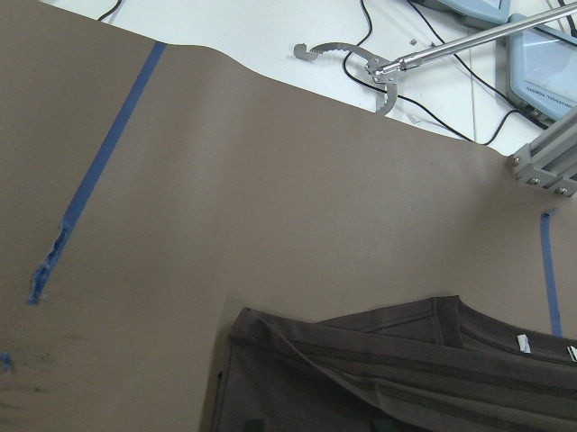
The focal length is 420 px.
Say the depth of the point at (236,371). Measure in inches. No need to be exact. 11
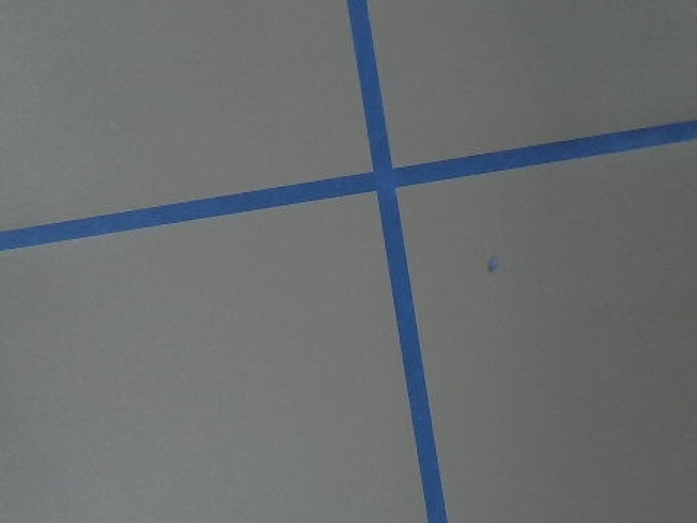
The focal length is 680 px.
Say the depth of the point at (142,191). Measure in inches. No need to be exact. 14
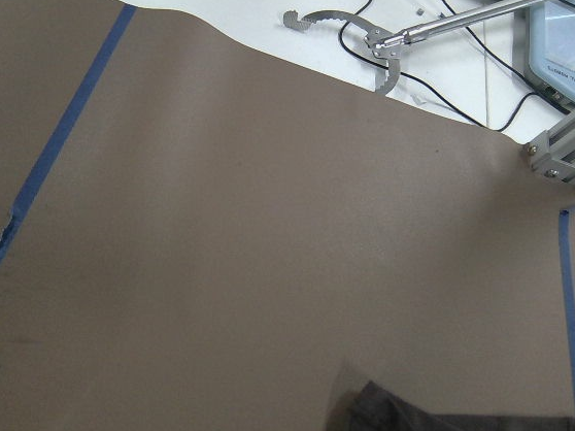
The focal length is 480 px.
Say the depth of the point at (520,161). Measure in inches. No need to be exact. 17
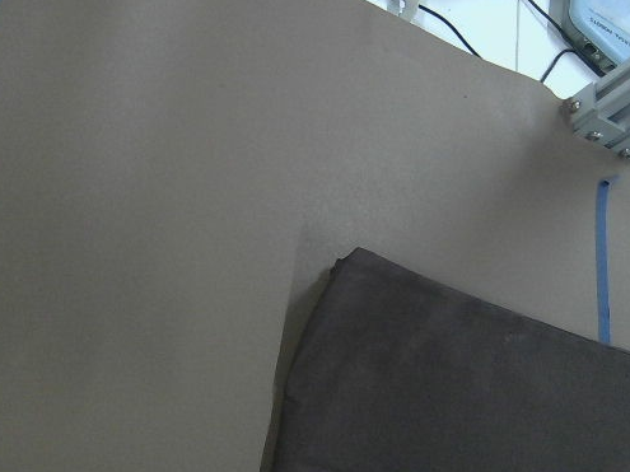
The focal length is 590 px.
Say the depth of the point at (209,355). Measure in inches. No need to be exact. 11
